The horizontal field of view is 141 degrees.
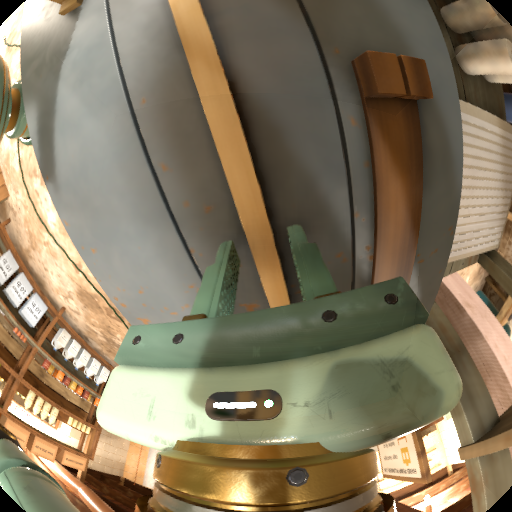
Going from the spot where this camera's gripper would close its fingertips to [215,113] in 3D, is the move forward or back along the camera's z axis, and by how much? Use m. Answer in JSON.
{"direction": "back", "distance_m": 0.047}

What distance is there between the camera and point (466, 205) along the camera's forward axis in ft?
0.72

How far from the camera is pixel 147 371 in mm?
54

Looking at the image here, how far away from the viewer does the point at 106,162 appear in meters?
0.13

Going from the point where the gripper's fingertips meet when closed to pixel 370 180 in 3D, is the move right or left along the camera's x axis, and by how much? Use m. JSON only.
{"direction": "right", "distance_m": 0.083}

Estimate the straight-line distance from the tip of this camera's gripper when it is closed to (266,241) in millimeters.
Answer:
4

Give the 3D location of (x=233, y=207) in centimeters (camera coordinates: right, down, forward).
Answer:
(-1.7, -3.6, 15.1)

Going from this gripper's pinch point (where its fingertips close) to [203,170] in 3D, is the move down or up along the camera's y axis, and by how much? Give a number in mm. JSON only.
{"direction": "up", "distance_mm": 52}

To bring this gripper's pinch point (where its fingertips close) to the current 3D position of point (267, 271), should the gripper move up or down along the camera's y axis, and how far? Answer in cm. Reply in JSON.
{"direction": "down", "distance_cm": 2.1}

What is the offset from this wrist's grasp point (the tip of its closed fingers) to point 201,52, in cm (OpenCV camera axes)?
(-3.9, -11.8, -7.1)

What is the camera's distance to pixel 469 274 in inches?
50.45

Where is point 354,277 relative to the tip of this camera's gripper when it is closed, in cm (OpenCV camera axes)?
(9.2, 2.9, 3.5)

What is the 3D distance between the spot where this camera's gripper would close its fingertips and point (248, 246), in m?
0.02

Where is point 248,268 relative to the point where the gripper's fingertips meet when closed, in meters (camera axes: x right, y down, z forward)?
(-0.011, 0.019, 0.028)

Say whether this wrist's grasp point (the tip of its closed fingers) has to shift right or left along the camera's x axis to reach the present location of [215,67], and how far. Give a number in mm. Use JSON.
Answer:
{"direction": "left", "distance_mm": 30}

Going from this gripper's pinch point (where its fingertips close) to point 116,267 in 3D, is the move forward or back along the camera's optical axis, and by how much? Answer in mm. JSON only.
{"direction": "forward", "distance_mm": 30}

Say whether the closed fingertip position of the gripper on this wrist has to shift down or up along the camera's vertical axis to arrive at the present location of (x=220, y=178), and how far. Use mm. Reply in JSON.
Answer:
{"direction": "up", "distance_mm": 47}

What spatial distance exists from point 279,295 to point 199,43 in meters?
0.21

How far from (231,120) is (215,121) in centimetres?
1.0
